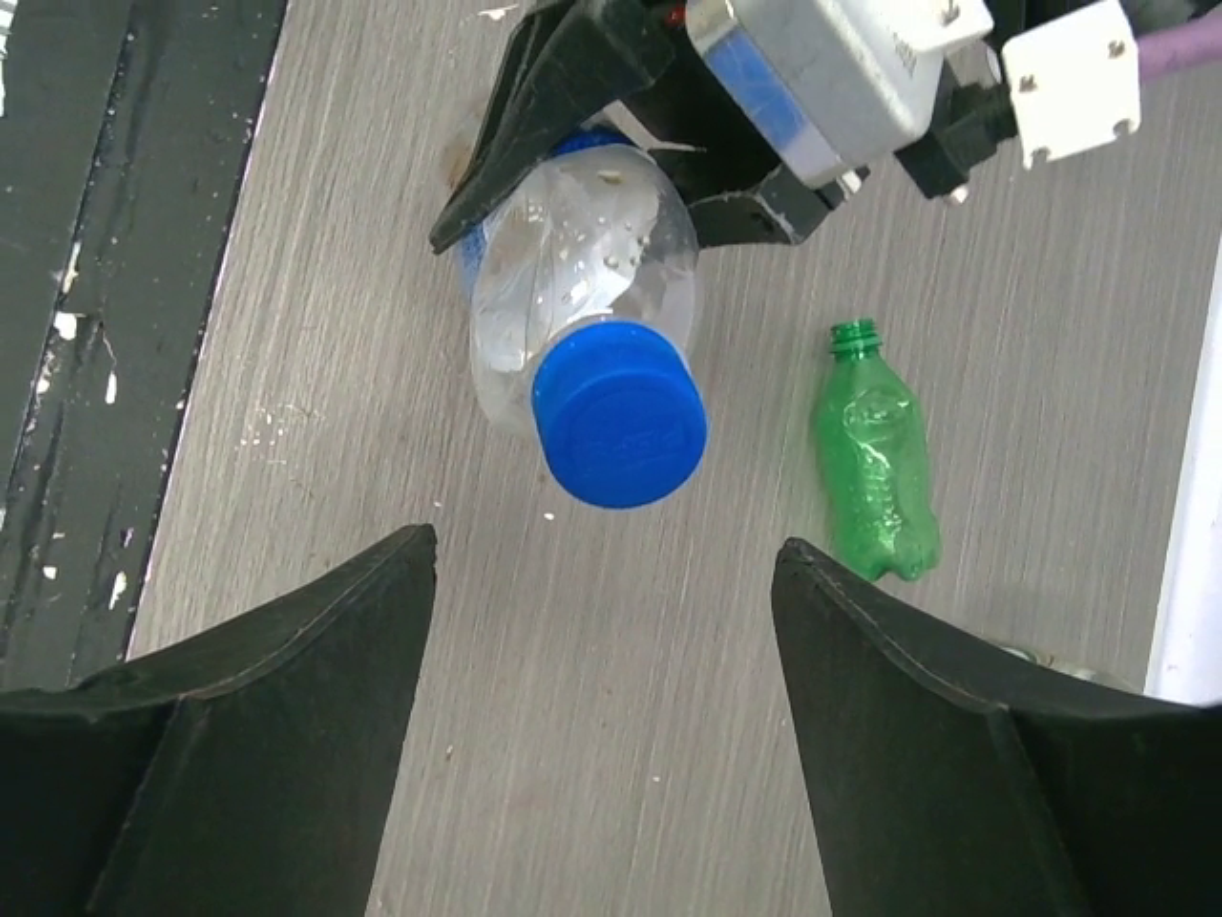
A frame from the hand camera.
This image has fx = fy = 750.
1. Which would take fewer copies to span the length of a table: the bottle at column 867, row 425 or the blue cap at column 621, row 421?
the bottle
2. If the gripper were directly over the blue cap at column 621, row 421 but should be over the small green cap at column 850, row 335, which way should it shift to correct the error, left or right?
right
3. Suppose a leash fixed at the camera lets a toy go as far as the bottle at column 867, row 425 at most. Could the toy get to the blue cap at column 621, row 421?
yes
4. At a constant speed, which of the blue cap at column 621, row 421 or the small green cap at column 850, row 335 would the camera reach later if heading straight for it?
the small green cap
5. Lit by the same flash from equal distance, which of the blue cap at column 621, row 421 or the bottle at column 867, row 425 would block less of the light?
the blue cap
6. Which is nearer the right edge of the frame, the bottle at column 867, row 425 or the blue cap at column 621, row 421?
the bottle
